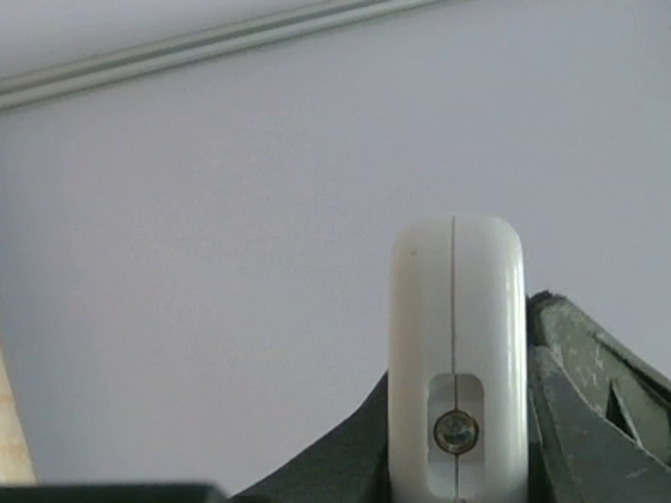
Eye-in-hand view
What's the depth to pixel column 88, row 290? 0.918m
In terms of depth, which comes first from the camera: pixel column 486, row 435 or pixel column 211, row 30? Pixel column 486, row 435
Range to pixel column 210, row 385? 0.889m
Give me the depth of pixel column 9, row 76. 0.945m
camera to pixel column 211, row 199 distance pls 0.939m
